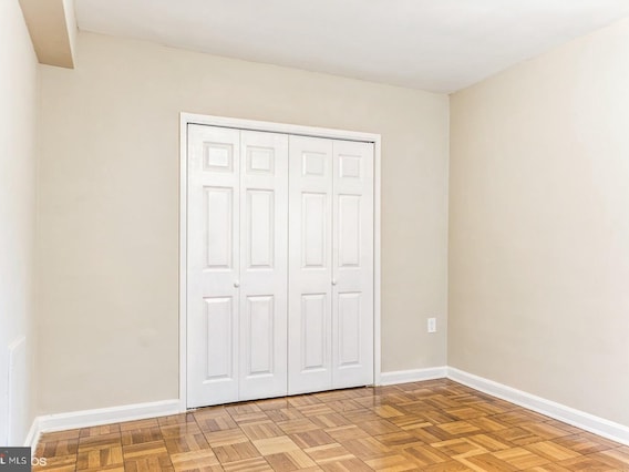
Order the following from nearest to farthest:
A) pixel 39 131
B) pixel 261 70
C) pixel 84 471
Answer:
pixel 84 471, pixel 39 131, pixel 261 70

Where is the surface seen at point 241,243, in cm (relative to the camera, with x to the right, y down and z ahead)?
(-52, 5, 359)

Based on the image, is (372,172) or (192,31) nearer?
(192,31)

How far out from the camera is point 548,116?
3.41m

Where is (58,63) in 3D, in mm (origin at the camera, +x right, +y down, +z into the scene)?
(-1567, -1052, 3035)

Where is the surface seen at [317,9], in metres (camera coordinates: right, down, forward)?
(0.02, -1.30, 2.86)

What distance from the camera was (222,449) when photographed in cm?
277

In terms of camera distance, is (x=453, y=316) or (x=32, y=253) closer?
(x=32, y=253)

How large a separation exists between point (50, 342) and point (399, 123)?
3044 mm

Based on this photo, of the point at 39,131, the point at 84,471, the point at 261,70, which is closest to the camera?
the point at 84,471

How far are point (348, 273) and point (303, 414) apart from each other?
3.79 ft

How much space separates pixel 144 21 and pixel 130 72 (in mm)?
382

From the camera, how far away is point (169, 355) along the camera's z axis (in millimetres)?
3343

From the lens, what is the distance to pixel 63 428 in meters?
3.04

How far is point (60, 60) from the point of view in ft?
9.78

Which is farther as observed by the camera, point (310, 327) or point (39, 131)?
point (310, 327)

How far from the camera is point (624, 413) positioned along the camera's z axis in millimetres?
2911

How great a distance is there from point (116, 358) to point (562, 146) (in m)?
3.22

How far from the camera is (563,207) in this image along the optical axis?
10.8 ft

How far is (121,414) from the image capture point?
3186 mm

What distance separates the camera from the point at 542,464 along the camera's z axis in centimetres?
260

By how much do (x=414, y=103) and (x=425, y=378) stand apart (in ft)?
7.64

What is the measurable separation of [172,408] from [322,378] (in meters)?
1.15
